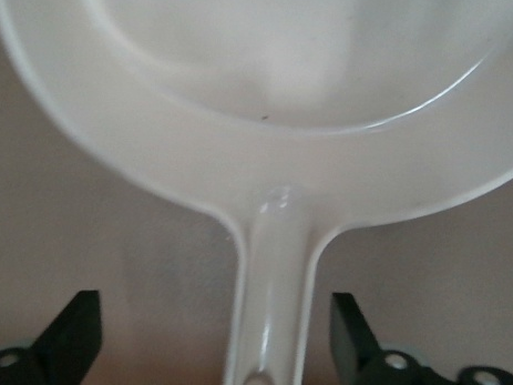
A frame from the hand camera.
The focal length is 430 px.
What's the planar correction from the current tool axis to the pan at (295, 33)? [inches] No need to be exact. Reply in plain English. It's 1 in to the right and 5 in up in the gripper's frame.
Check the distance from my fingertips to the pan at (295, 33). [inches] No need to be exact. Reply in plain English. Around 5 in to the pan at (295, 33).
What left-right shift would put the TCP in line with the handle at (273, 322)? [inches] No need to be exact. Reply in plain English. Looks like 1 in to the right.
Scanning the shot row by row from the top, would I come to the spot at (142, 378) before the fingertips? No.
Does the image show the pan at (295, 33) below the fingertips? No.
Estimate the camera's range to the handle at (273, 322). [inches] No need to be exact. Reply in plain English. Estimated at 7 in.
